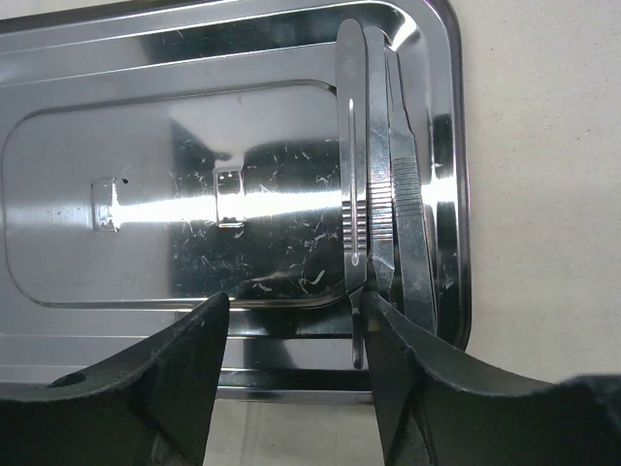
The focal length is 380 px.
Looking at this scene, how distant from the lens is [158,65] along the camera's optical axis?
16.3 cm

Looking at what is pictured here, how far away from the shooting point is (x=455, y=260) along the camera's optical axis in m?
0.14

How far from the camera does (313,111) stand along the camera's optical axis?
0.502 feet

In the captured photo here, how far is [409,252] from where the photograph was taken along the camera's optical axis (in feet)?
0.48

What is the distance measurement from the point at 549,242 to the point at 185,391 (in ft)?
0.44

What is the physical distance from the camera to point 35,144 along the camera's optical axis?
17.5cm

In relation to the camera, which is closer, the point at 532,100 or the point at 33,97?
the point at 532,100

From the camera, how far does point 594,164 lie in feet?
0.45

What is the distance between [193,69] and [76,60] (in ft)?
0.19

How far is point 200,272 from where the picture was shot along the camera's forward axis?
6.41 inches

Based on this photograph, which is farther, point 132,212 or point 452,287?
point 132,212

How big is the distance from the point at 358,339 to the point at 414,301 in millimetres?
27

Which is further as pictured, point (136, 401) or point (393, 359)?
point (393, 359)

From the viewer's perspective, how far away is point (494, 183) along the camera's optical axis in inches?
5.64

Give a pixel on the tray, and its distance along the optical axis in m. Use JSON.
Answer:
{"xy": [146, 193], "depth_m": 0.166}

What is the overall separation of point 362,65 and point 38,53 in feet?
0.49

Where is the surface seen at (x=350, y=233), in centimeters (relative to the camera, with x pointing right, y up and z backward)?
(1.3, 0.1, -15.1)

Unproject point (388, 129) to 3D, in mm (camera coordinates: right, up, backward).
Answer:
(28, 42, -148)
